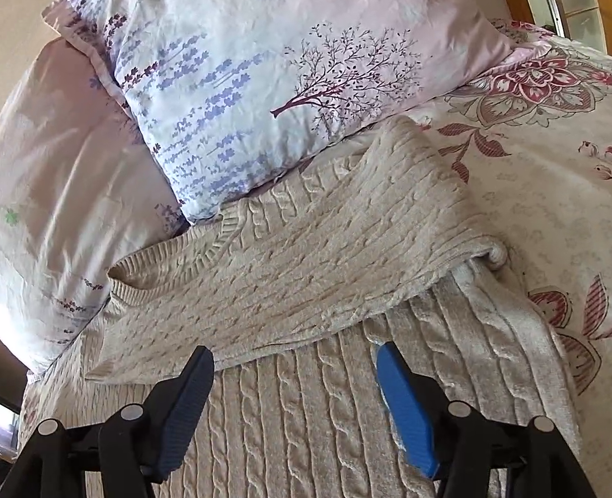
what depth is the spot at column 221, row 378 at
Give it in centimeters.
18.0 centimeters.
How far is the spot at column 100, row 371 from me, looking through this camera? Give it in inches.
The camera is 10.8 inches from the spot at column 100, row 371.
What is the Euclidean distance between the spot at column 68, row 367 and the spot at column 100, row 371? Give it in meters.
Best guess: 0.146 meters.
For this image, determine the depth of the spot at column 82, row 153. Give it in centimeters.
28.0 centimeters, roughly.
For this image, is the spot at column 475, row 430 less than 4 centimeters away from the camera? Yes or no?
No.
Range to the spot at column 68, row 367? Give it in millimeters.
That's 340 millimeters.
